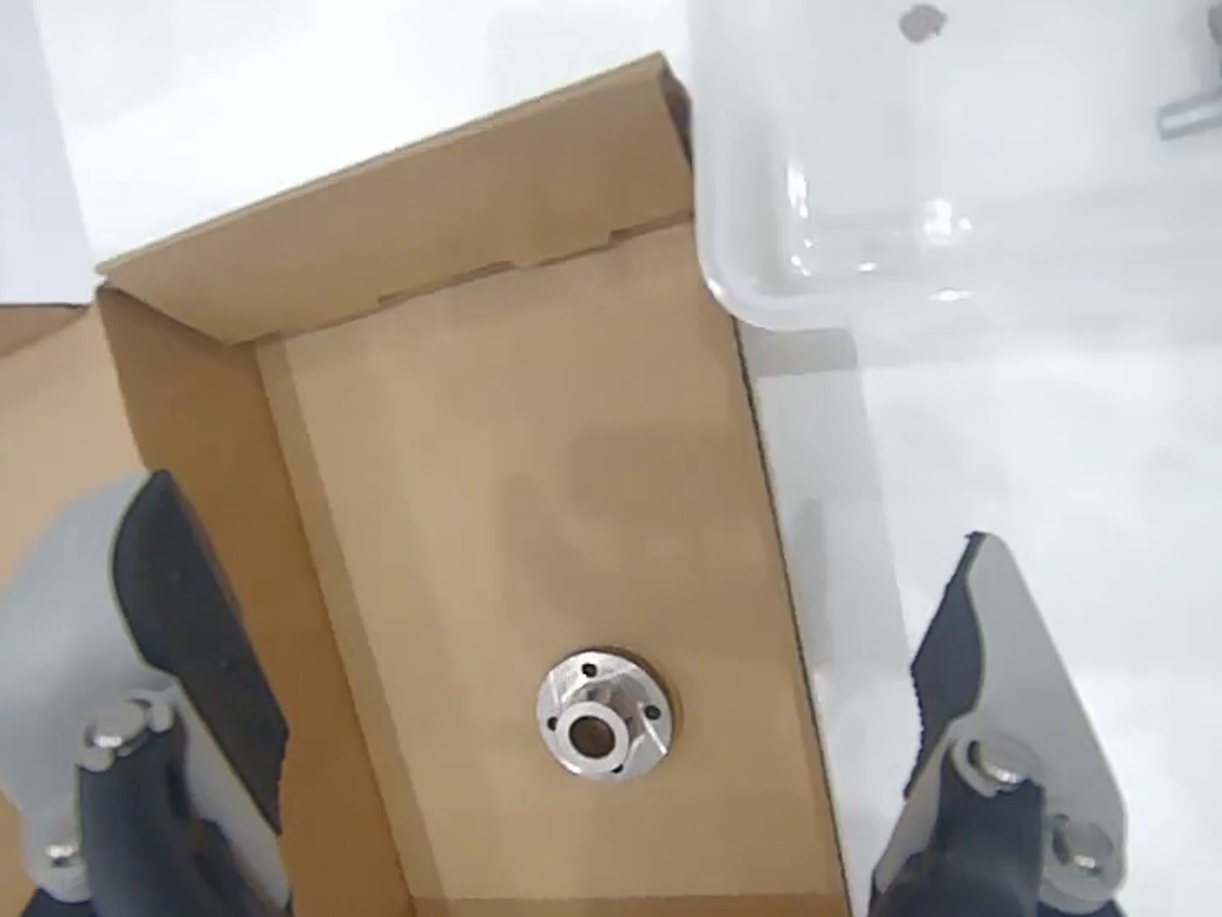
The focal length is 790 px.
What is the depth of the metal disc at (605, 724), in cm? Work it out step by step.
Actual size ≈ 4.8 cm
Endpoints: (605, 651), (605, 780)
Size in the image = 780 - 651 = 129 px
Distance = focal length * actual size / size in the image = 790 * 4.8 / 129 = 29.4 cm
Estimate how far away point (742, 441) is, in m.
0.277
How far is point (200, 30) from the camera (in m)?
0.311
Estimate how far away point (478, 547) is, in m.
0.320
